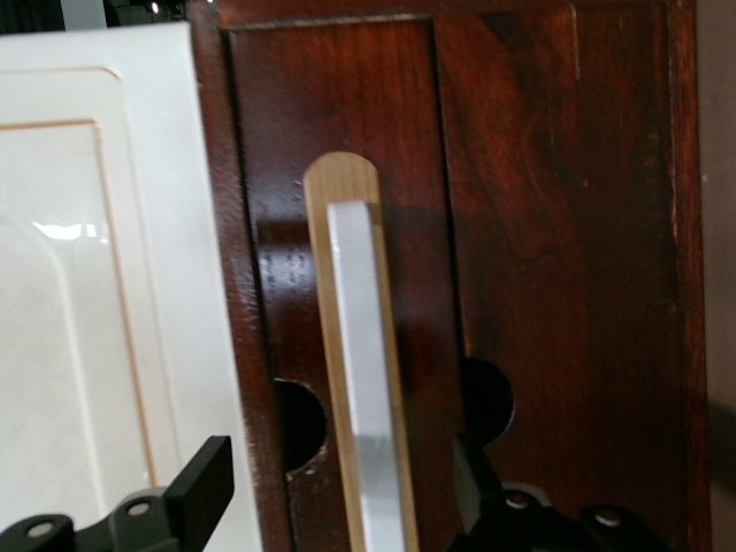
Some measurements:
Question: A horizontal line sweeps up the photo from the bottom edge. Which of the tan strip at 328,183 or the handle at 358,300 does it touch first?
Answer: The handle

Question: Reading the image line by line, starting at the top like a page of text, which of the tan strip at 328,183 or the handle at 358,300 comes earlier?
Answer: The tan strip

